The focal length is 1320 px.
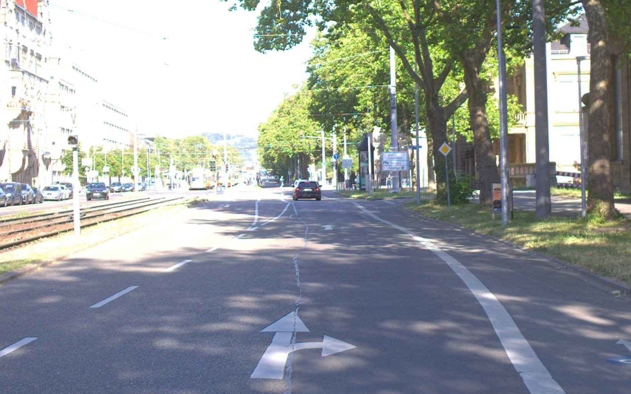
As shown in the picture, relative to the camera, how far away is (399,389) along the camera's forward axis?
10189 millimetres

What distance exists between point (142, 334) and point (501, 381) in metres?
4.42

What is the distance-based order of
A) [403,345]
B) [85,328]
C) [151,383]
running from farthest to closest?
[85,328]
[403,345]
[151,383]

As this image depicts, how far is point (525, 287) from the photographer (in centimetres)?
1981

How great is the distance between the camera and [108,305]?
16788 mm

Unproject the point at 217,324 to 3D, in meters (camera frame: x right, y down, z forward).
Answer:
(-1.08, 1.39, 14.49)

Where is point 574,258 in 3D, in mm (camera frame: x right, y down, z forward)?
(4857, 1140, 24749)

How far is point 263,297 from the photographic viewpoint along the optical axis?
1789 centimetres

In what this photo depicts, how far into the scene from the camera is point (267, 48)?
47820mm

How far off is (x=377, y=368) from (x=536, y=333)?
318cm

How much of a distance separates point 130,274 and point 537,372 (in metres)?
12.2

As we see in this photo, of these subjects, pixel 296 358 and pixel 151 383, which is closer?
pixel 151 383

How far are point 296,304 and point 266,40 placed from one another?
32.0 m

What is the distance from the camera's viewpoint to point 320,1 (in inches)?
2116

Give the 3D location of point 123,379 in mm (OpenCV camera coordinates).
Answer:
(-1537, 1445, 10577)

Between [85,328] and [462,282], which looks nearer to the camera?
[85,328]

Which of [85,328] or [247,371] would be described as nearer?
[247,371]

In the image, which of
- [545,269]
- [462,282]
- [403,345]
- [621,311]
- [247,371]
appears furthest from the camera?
[545,269]

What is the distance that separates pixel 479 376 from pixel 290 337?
3.09 meters

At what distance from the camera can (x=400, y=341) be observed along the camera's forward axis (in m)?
13.2

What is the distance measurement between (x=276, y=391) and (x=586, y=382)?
260cm

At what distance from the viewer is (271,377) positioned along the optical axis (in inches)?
421

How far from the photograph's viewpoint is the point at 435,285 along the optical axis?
19.9 metres
